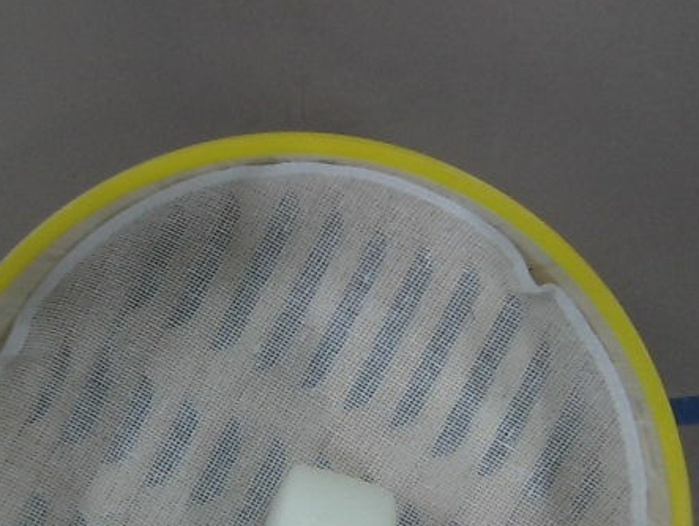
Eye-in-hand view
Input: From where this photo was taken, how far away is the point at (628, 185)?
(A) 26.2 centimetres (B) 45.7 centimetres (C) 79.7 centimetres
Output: A
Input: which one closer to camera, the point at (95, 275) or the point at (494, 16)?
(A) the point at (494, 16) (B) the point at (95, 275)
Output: B
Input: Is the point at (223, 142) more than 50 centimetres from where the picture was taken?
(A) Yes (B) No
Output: B
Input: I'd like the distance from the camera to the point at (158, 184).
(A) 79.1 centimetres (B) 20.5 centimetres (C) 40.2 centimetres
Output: B
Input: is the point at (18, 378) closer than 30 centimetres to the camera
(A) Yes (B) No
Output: A
